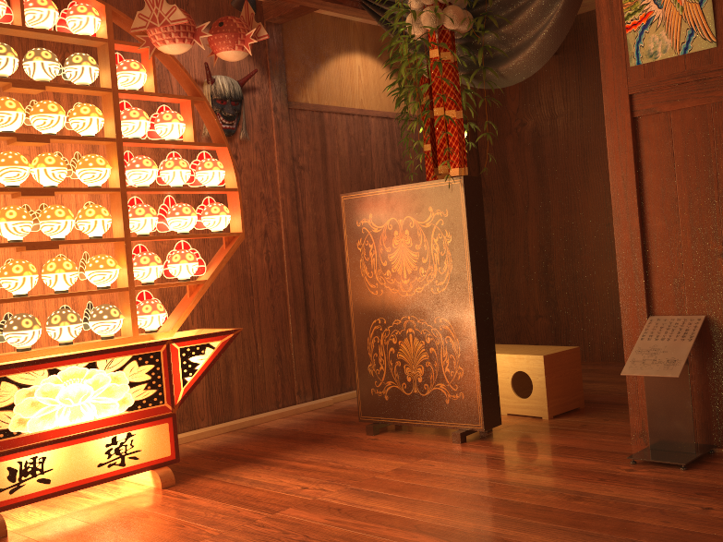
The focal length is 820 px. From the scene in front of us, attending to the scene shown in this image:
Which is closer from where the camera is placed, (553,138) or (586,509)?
(586,509)

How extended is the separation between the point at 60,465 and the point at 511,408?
85.3 inches

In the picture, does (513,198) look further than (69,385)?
Yes

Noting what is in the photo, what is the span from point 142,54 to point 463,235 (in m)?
1.72

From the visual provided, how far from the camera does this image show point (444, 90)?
3.90 m

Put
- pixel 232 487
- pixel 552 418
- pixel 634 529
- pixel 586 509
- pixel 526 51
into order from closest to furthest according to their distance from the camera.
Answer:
1. pixel 634 529
2. pixel 586 509
3. pixel 232 487
4. pixel 526 51
5. pixel 552 418

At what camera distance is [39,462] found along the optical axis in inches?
132

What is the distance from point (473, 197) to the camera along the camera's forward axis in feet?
12.5

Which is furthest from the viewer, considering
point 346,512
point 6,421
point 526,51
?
point 526,51

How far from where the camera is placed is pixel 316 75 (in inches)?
211

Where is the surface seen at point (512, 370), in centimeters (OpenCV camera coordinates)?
(80, 53, 428)

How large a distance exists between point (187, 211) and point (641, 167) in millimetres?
2092

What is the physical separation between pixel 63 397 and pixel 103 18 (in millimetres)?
1652

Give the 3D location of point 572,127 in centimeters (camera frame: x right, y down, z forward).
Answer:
(154, -105, 584)

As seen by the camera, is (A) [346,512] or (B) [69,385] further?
(B) [69,385]

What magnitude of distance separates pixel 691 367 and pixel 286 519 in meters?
1.71

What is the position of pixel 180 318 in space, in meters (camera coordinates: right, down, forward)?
(-0.83, 0.22, 3.93)

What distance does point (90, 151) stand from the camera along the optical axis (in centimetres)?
434

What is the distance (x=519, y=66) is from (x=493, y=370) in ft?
4.78

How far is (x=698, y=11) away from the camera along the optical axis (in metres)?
3.07

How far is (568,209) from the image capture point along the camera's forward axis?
5.92 metres

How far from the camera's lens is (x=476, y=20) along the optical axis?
402cm

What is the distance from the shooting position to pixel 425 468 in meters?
3.46
